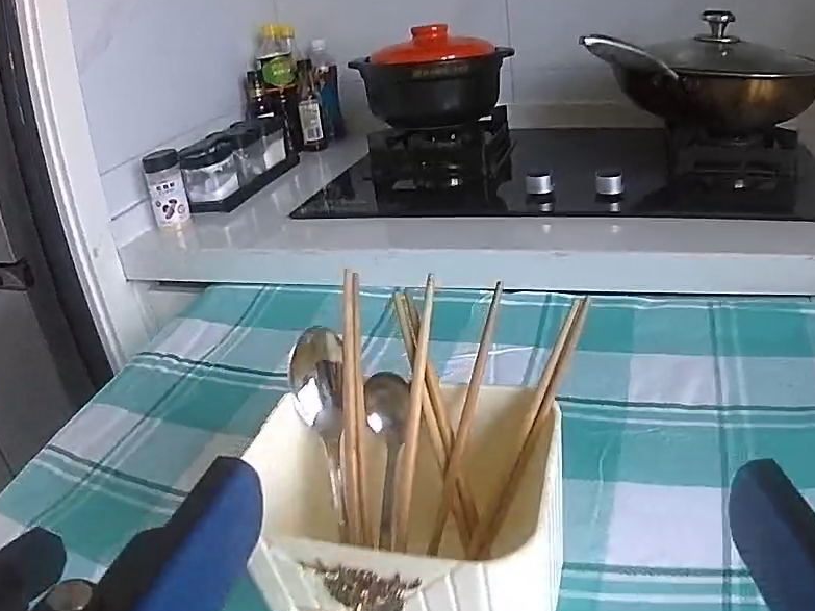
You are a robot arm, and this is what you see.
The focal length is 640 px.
**what is distance of the stove at column 479, row 169 to the camera
(in inches)**
35.6 inches.

**Would the red-lidded pot go between two walls 19 inches apart? (Y/N)**
Y.

**In this image, which is closer: the red-lidded pot or the wok at column 715, row 79?**
The wok.

